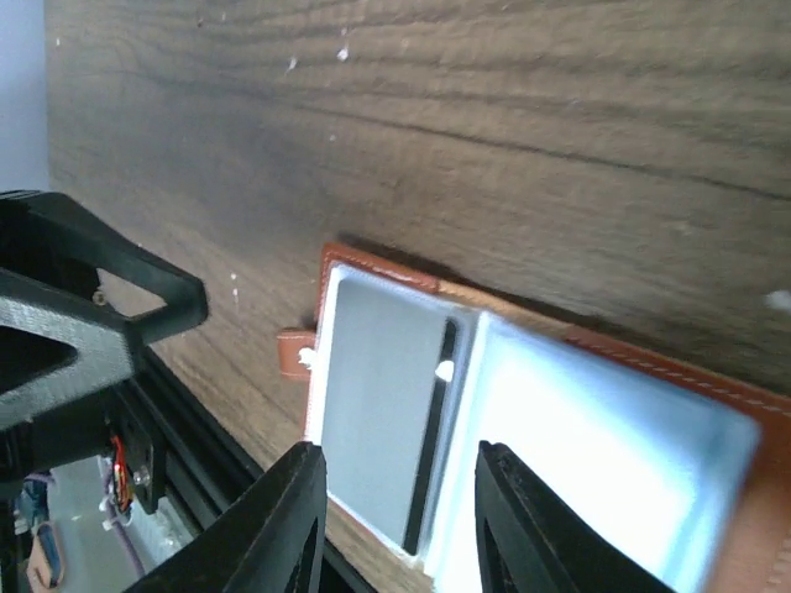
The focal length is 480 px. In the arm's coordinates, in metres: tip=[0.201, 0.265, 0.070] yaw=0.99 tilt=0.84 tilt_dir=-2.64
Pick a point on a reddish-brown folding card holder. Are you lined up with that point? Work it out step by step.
Reddish-brown folding card holder: at (754, 565)
Where the gripper would land if lowered vertically: (525, 415)
Offset right in the picture ~ 0.051 m
Offset up in the picture ~ -0.021 m
Picture right, in the arm's axes = (cos(yaw), sin(yaw)) = (cos(0.99), sin(0.99)) = (0.549, 0.836)
Picture up, in the arm's axes = (-sin(yaw), cos(yaw)) = (-0.836, 0.549)
Move = offset right * picture right + offset up * picture up = 0.051 * (0.549, 0.836) + (-0.021) * (-0.836, 0.549) = (0.046, 0.031) m
New position = tip + move = (0.201, 0.265) + (0.046, 0.031) = (0.247, 0.296) m
Distance to move = sqrt(0.046**2 + 0.031**2) = 0.055 m
Lined up (within 0.02 m)? 0.055 >= 0.02, so no
